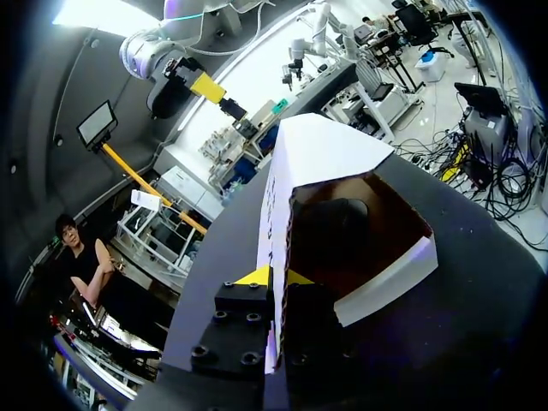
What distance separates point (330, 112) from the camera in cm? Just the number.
215
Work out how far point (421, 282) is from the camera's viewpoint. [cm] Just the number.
8
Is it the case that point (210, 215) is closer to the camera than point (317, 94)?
no
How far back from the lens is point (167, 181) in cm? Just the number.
370
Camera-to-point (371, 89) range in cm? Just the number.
139
